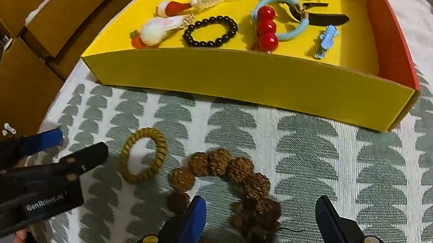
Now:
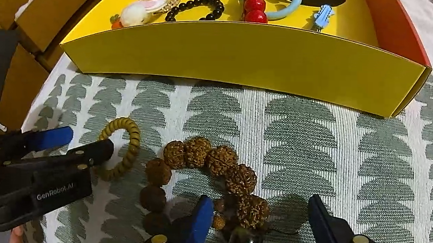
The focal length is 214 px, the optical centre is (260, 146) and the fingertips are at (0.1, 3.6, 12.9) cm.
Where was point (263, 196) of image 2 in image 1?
[275, 200]
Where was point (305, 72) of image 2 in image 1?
[311, 95]
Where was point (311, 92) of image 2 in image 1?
[316, 111]
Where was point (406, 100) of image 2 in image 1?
[399, 117]
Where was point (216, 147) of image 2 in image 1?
[236, 158]
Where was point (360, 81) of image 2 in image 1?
[358, 103]
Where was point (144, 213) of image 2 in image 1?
[168, 215]
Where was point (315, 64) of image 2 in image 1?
[319, 88]
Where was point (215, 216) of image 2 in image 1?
[234, 216]
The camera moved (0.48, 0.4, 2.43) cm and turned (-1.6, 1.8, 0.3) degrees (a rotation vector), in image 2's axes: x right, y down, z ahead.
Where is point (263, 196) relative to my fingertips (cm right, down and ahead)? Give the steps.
Same point in image 1: (275, 200)
Lens distortion: small
Corrected for the turn = (275, 200) rotated by (1.6, -1.8, -0.3) degrees = (268, 194)
Parallax in x = 268 - 263 = 5 px, too small to triangulate
Depth by eye ≈ 13.4 cm
Right of the camera ≈ 0.2 cm
Down from the camera ≈ 3.3 cm
From the fingertips = (right, down, depth) - fingertips = (0.2, 3.3, 13.4) - (0.1, 3.6, 12.9) = (0.1, -0.3, 0.5) cm
Between the fingers? maybe
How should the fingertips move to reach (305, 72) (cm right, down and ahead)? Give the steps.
Same point in image 1: (311, 95)
Lens distortion: small
Corrected for the turn = (311, 95) rotated by (1.6, -1.8, -0.3) degrees = (304, 89)
Parallax in y = 89 - 72 = 17 px
Pixels from centre = 89 - 146 = -57 px
Depth = (focal length * move down - pixels from centre * move ahead) / parallax = (214 * 0.4 - (-57) * 2.43) / 17 = (85.6 - (-138.51)) / 17 = 224.11 / 17 = 13.2 cm
Right of the camera ≈ 2.9 cm
Down from the camera ≈ -4.8 cm
From the fingertips = (right, down, depth) - fingertips = (2.9, -4.8, 13.2) - (0.1, 3.6, 12.9) = (2.8, -8.4, 0.3) cm
Between the fingers? no
